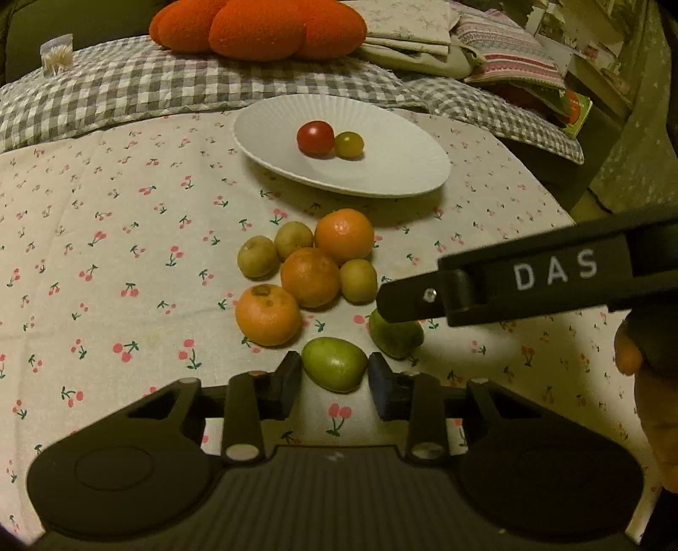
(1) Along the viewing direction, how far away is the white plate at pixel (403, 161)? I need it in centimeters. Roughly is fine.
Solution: 31 cm.
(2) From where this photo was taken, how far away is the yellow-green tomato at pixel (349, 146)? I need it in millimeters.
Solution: It's about 302 mm away.
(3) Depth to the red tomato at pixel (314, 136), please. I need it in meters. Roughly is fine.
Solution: Roughly 0.29 m from the viewpoint.
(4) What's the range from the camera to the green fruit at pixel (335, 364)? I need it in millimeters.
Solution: That's 148 mm.
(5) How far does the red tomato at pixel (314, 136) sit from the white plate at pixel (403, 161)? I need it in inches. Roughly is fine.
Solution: It's about 4 in.
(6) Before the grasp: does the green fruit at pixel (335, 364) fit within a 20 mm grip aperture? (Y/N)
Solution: N
